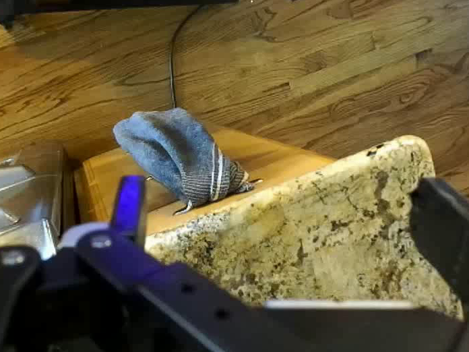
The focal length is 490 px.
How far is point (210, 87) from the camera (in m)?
1.495
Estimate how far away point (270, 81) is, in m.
1.540
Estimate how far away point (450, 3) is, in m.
1.669
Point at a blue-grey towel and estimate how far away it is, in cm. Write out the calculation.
Position in the image: (164, 137)
Endpoints: (158, 181), (208, 133)
Apparent size = sqrt((208 - 158)^2 + (181 - 133)^2) = 69 px
Real size ≈ 10.6 cm
Depth = focal length * real size / apparent size = 490 * 10.6 / 69 = 75.3 cm
